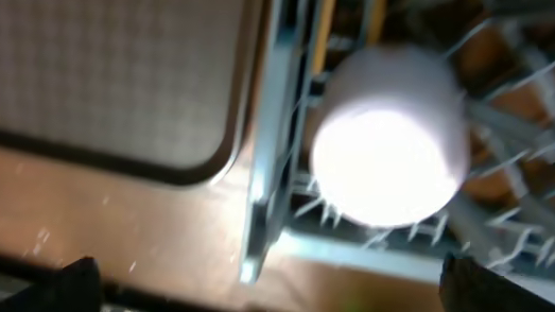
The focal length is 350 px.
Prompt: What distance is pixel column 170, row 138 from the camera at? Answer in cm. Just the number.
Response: 24.9

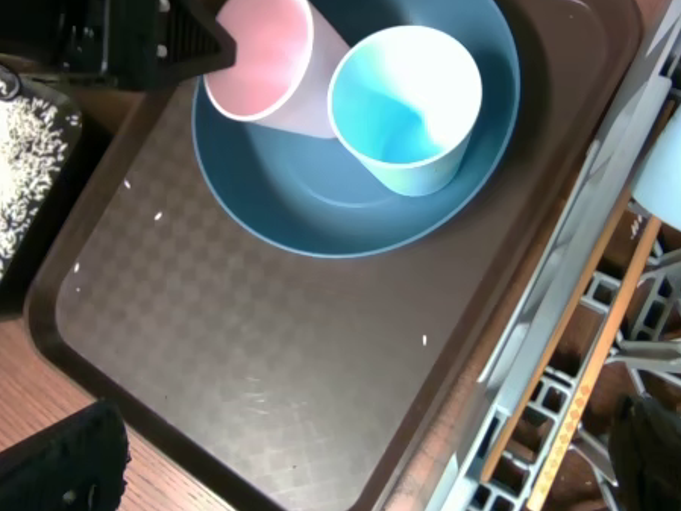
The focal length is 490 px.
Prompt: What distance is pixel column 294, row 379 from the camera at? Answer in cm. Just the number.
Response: 32.1

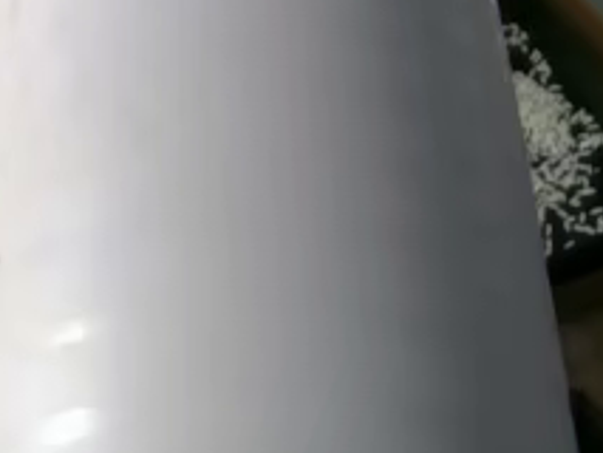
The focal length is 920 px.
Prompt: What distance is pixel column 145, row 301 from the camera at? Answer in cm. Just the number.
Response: 6.9

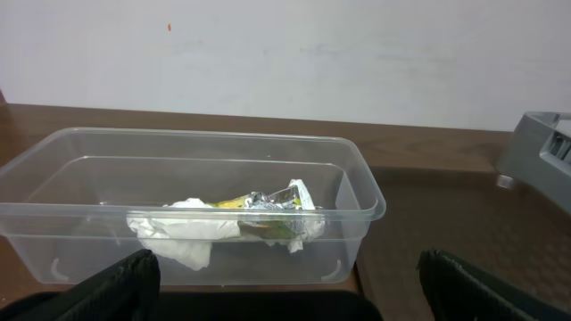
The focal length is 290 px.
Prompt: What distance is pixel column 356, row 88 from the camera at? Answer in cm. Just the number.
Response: 59.0

